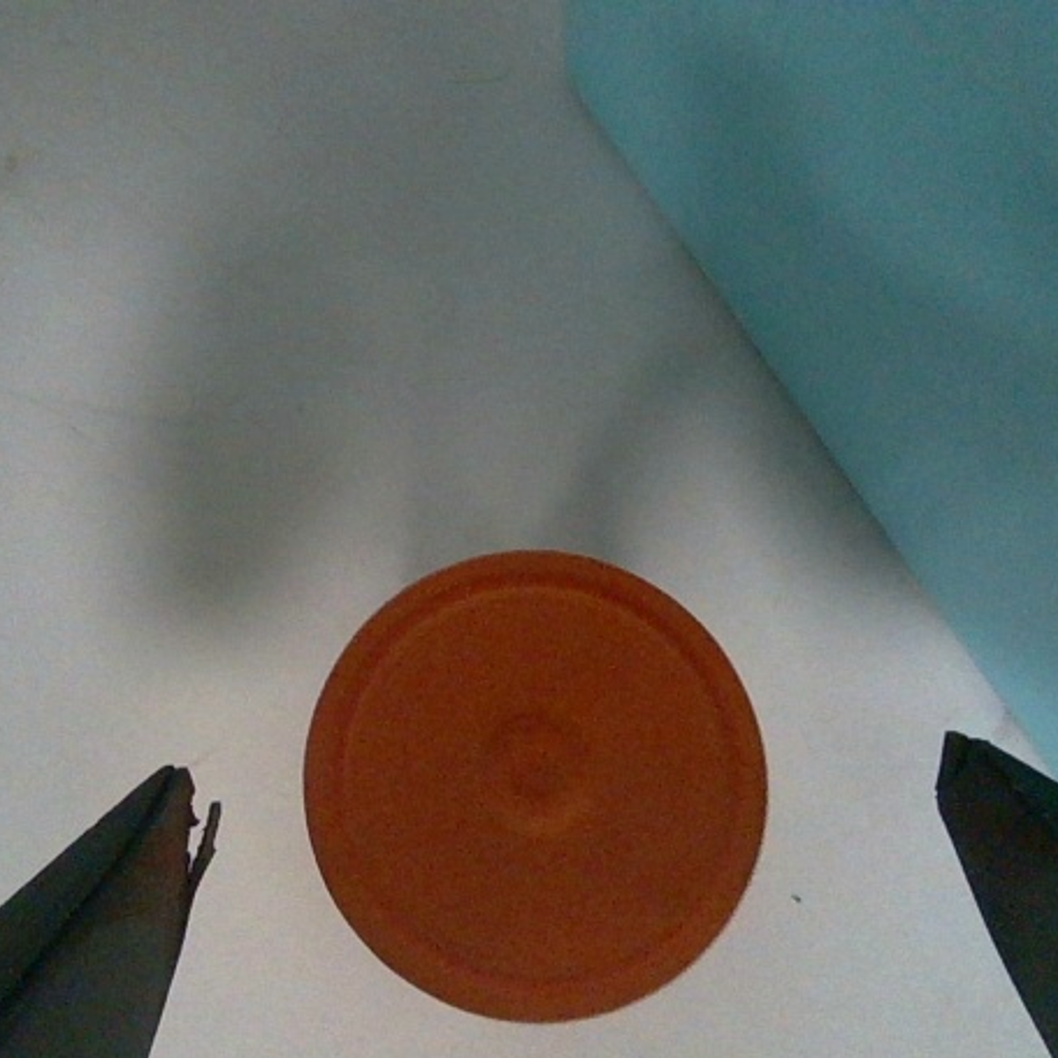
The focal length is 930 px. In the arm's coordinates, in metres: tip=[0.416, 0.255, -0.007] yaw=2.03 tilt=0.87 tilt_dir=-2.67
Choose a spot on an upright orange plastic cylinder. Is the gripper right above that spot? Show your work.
Upright orange plastic cylinder: at (537, 785)
Going straight down, the gripper lands at: (528, 775)
Gap right in the picture ≈ 0.000 m
Gap up in the picture ≈ -0.001 m
Picture right, in the arm's axes = (cos(yaw), sin(yaw)) = (cos(2.03), sin(2.03)) = (-0.443, 0.896)
Picture up, in the arm's axes = (-sin(yaw), cos(yaw)) = (-0.896, -0.443)
Move = gap right * picture right + gap up * picture up = 0.000 * (-0.443, 0.896) + (-0.001) * (-0.896, -0.443) = (0.001, 0.000) m
New position = tip + move = (0.416, 0.255) + (0.001, 0.000) = (0.417, 0.255) m
Length of the move = sqrt(0.001^2 + 0.000^2) = 0.001 m
Lined up (within 0.02 m)? 0.001 < 0.02, so yes
